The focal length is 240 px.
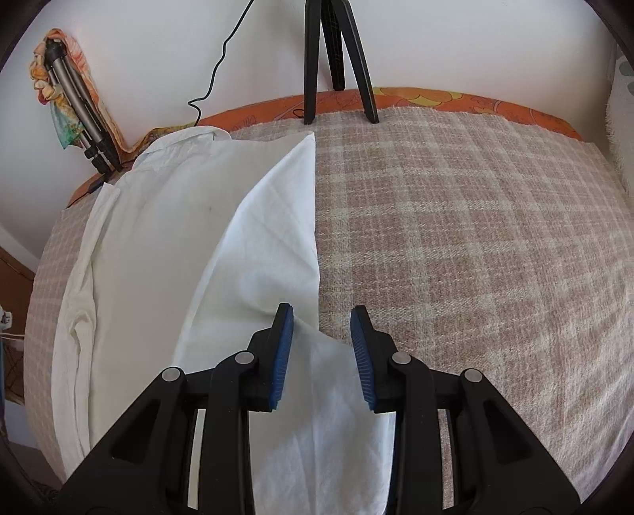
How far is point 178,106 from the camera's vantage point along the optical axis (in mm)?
289

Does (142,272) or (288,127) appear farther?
(288,127)

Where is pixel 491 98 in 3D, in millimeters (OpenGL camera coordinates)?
(272, 240, -257)

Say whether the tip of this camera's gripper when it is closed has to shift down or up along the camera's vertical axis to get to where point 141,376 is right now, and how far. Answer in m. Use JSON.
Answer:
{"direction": "down", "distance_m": 0.049}

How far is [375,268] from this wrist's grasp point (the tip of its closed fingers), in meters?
0.043

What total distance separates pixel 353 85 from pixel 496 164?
22.5 cm

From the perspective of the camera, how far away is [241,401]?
0.059 metres

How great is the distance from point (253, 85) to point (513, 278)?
370mm

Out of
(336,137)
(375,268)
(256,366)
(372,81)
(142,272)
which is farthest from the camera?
(372,81)

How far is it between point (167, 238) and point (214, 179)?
68mm

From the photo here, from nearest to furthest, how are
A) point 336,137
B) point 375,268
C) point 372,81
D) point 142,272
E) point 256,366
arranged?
point 256,366, point 375,268, point 142,272, point 336,137, point 372,81

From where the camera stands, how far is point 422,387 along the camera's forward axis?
6.2cm

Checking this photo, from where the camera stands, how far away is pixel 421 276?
0.439 ft

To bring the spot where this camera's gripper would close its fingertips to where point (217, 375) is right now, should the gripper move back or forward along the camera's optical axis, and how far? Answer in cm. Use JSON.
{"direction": "back", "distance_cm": 6.3}

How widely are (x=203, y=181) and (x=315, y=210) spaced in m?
0.116

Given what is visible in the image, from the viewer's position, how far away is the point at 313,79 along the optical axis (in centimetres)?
21.0

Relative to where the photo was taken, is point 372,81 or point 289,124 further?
point 372,81

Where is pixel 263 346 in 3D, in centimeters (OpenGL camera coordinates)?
(-2.1, -3.6, -8.5)

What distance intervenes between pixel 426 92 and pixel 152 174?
14.80 inches

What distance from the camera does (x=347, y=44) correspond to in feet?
0.575

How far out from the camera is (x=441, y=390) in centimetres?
6.3

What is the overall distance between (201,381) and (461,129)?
28.5 centimetres

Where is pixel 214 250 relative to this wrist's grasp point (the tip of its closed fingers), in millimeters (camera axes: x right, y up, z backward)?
(-73, 36, -30)

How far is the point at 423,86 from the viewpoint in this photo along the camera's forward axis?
0.903ft

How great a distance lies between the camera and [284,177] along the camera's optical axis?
16.8cm

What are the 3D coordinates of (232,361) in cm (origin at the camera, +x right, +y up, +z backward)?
(-2.9, -3.8, -7.4)

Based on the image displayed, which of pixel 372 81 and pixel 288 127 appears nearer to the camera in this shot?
pixel 288 127
